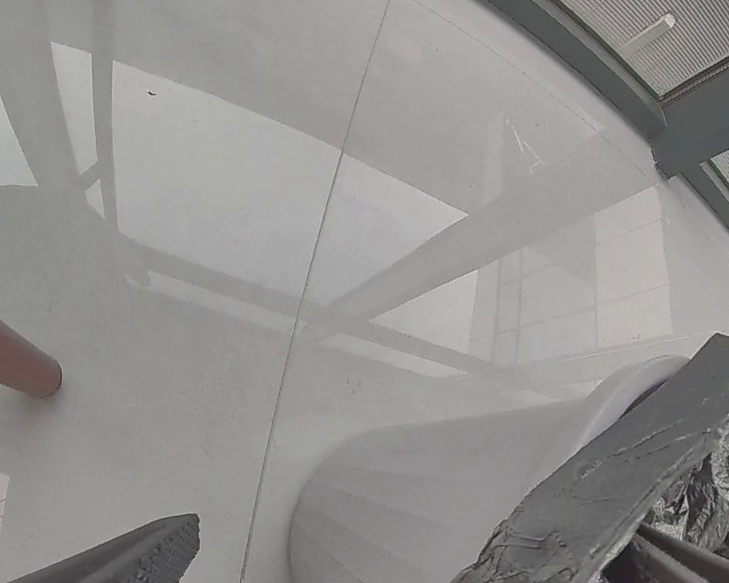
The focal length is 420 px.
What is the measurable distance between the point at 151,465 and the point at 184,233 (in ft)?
0.55

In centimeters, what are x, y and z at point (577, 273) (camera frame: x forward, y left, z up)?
(52.9, -29.2, 2.8)

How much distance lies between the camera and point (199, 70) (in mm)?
330

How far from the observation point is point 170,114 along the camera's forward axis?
1.007ft

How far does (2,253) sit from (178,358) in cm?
14.8

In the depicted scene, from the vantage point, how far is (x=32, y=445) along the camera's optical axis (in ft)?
0.72

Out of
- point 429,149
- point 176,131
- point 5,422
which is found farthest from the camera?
point 429,149

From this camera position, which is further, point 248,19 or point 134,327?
point 248,19

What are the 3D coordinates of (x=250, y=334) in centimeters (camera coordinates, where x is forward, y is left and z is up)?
(30.0, 8.4, -3.1)

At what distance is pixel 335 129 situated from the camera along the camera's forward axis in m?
0.39

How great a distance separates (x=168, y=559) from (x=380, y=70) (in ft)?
1.60

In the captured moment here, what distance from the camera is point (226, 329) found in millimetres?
294

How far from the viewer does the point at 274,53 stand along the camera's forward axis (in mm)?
378

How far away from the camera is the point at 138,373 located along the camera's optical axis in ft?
0.87

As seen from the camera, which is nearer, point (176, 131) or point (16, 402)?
point (16, 402)

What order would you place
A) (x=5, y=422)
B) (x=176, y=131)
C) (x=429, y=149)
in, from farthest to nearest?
(x=429, y=149) → (x=176, y=131) → (x=5, y=422)

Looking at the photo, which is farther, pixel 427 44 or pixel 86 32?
pixel 427 44

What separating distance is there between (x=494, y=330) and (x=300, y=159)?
0.26 metres

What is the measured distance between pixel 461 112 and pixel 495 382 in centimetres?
33.3

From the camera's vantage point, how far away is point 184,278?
0.29 m

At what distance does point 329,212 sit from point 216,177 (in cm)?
9.9

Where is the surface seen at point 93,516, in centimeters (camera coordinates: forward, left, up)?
(22.5, 18.4, -14.7)

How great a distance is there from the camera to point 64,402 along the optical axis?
23.7cm
